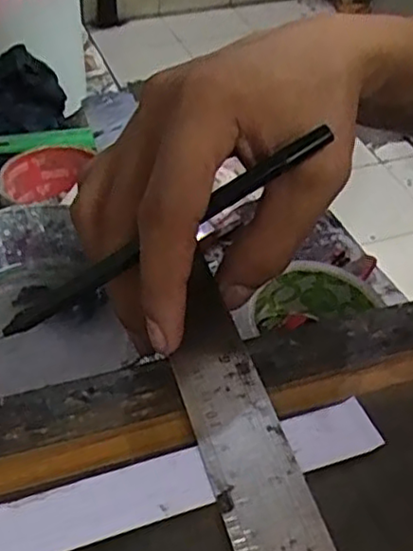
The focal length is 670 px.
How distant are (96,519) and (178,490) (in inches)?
1.03

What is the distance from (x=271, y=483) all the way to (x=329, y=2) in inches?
106.89

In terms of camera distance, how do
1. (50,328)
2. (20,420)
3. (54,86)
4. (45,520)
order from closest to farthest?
1. (45,520)
2. (20,420)
3. (50,328)
4. (54,86)

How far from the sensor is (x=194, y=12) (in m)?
2.404

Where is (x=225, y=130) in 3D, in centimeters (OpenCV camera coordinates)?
(0.6, -4.9, 23.2)

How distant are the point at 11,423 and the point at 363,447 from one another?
0.114 m

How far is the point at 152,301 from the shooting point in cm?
22.6

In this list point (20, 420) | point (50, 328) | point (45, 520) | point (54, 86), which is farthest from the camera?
point (54, 86)

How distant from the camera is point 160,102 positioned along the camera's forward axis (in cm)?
23.9

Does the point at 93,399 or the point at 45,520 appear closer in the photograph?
the point at 45,520

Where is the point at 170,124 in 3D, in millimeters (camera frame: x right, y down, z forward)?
(-13, -52, 233)

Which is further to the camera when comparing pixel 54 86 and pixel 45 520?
pixel 54 86

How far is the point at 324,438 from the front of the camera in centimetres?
21.7

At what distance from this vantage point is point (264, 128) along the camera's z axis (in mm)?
240

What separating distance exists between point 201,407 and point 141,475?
0.105 ft

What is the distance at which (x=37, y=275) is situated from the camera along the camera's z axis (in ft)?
1.442

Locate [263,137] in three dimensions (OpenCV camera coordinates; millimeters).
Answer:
(20, -49, 241)

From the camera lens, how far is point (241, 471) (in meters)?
0.204

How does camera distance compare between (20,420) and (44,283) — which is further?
(44,283)

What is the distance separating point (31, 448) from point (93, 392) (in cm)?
2.8

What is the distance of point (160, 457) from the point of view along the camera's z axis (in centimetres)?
20.5

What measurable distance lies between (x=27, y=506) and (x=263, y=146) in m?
0.145

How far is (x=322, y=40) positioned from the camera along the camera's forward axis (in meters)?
0.270
